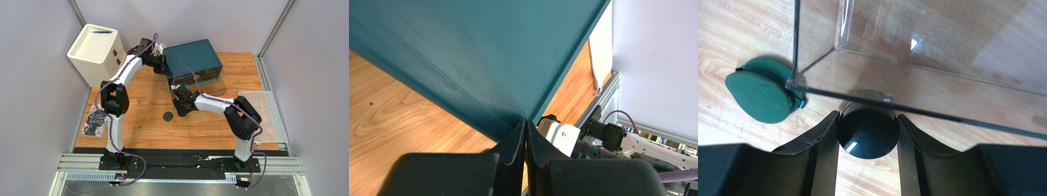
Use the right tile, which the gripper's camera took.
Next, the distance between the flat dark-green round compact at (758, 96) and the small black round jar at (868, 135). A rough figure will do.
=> That's roughly 9 centimeters.
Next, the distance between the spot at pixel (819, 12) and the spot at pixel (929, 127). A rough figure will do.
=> That's roughly 13 centimeters.
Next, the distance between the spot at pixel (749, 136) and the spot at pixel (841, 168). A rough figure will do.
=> That's roughly 10 centimeters.
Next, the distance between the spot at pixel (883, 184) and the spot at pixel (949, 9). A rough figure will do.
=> That's roughly 17 centimeters.
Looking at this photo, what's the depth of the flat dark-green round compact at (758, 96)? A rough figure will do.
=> Roughly 14 centimeters from the viewpoint.
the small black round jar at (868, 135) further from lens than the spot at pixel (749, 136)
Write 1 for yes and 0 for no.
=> 0
